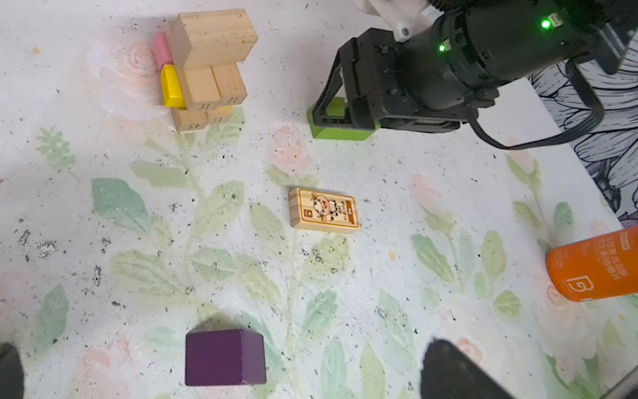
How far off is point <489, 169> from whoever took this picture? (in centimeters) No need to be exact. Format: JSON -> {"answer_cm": 53}
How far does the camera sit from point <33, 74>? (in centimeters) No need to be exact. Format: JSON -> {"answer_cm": 27}
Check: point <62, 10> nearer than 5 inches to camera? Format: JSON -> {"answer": false}
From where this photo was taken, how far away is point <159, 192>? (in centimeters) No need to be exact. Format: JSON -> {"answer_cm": 30}
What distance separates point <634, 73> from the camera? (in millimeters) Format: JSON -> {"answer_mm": 657}
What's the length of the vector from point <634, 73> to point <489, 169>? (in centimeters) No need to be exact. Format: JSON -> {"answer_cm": 29}
